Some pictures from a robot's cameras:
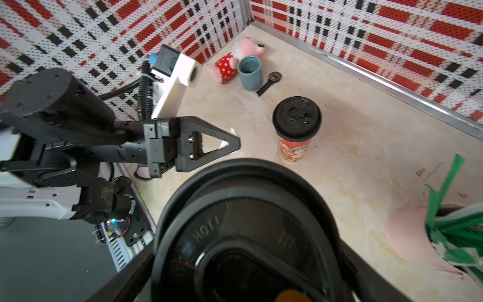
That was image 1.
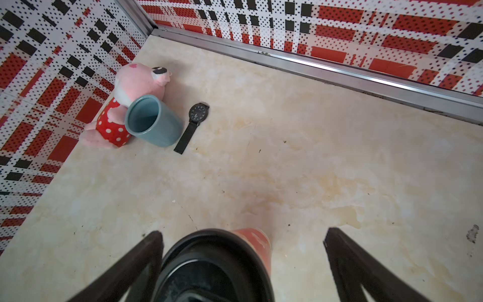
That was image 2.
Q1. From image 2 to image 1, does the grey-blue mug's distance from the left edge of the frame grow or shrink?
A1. grow

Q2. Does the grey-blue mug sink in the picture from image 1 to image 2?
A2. yes

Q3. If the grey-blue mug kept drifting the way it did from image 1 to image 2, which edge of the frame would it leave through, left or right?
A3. left

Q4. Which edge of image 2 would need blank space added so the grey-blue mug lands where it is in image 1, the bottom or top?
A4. bottom

